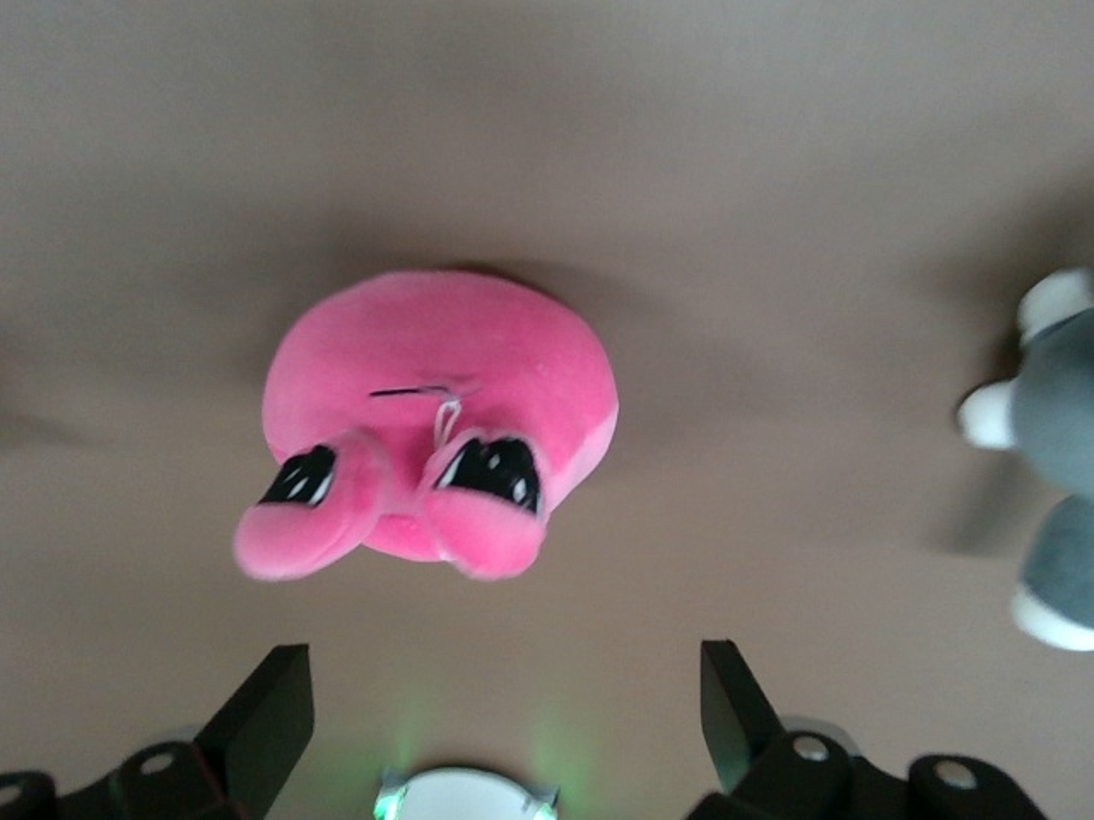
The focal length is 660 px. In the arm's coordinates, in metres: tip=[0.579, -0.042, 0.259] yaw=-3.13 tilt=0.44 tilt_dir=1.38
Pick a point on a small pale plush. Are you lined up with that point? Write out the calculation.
Small pale plush: at (1035, 414)
Going straight down, the gripper lands at: (557, 339)
Offset right in the picture ≈ 0.259 m
Offset up in the picture ≈ -0.053 m
Picture right, in the arm's axes = (cos(yaw), sin(yaw)) = (cos(-3.13), sin(-3.13)) = (-1.000, -0.012)
Picture up, in the arm's axes = (-sin(yaw), cos(yaw)) = (0.012, -1.000)
Move = offset right × picture right + offset up × picture up = 0.259 × (-1.000, -0.012) + (-0.053) × (0.012, -1.000) = (-0.260, 0.050) m
Goal = tip + move = (0.579, -0.042) + (-0.260, 0.050) = (0.319, 0.008) m
Distance to move = √((-0.260)² + 0.050²) = 0.265 m
Lined up (within 0.02 m)? 0.265 ≥ 0.02, so no
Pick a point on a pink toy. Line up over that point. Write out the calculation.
Pink toy: at (441, 402)
Going straight down, the gripper lands at: (557, 339)
Offset right in the picture ≈ -0.045 m
Offset up in the picture ≈ -0.003 m
Picture right, in the arm's axes = (cos(yaw), sin(yaw)) = (cos(-3.13), sin(-3.13)) = (-1.000, -0.012)
Picture up, in the arm's axes = (-sin(yaw), cos(yaw)) = (0.012, -1.000)
Move = offset right × picture right + offset up × picture up = -0.045 × (-1.000, -0.012) + (-0.003) × (0.012, -1.000) = (0.045, 0.004) m
Goal = tip + move = (0.579, -0.042) + (0.045, 0.004) = (0.624, -0.038) m
Distance to move = √(0.045² + 0.004²) = 0.045 m
Lined up before moving (within 0.02 m)? 0.045 ≥ 0.02, so no
